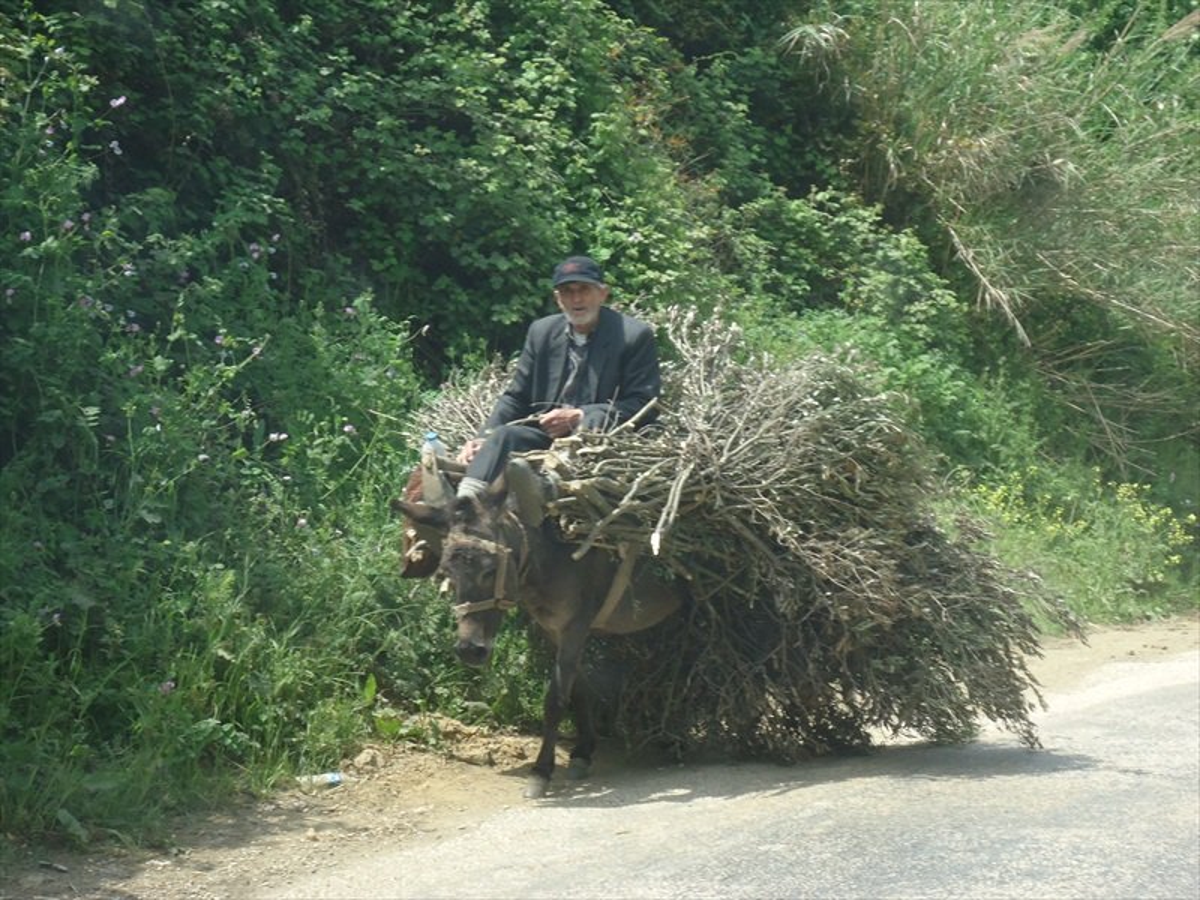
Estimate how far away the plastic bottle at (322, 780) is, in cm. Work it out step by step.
Opposite edges: (295, 779), (343, 779)
Physical span ≈ 23.2 cm
Span in pixels = 343 − 295 = 48 px
Focal length ≈ 1660 px
Distance = focal length × physical span / span in pixels = 1660 × 23.2 / 48 = 802.3 cm
